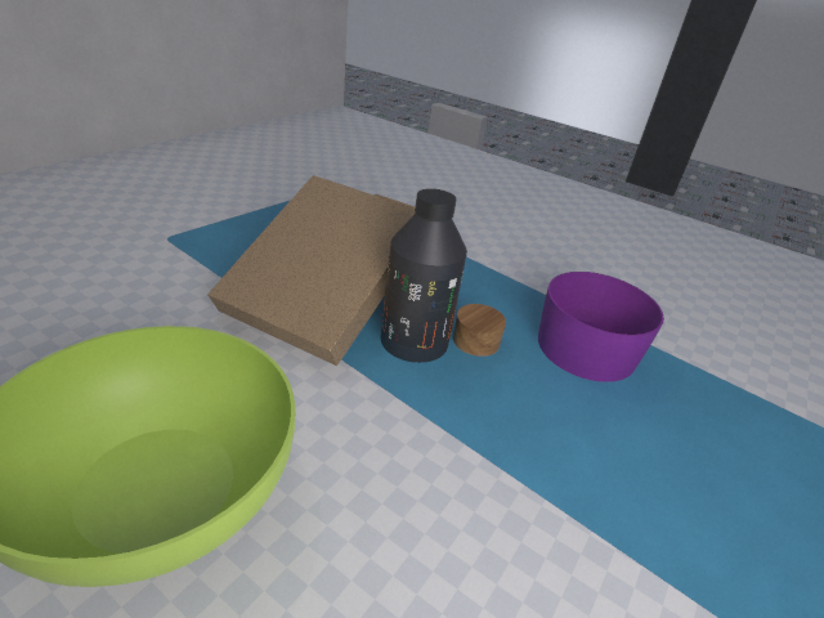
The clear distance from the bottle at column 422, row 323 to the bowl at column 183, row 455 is 11.9 centimeters.
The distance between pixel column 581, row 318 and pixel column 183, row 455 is 37.5 centimeters.
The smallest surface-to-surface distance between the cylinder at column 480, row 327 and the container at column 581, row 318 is 3.5 centimeters.
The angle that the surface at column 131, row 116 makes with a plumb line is 0 degrees.
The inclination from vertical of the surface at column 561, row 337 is 5 degrees.
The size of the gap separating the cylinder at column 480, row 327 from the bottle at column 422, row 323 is 0.5 centimeters.
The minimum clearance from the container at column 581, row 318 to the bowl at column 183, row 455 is 23.5 centimeters.
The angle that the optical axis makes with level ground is 34 degrees.
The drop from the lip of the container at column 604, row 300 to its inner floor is 5.1 centimeters.
